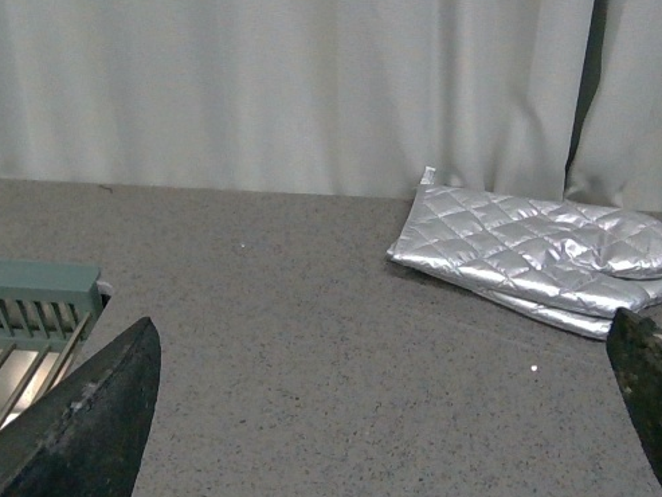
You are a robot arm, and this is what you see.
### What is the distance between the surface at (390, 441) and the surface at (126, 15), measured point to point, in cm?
Around 48.7 centimeters.

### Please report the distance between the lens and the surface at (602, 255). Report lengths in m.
Somewhere near 0.513 meters.

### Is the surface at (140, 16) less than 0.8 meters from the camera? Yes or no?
Yes

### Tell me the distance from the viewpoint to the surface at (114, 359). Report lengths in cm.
About 8.3 centimeters from the camera.

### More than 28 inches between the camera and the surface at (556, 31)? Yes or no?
No

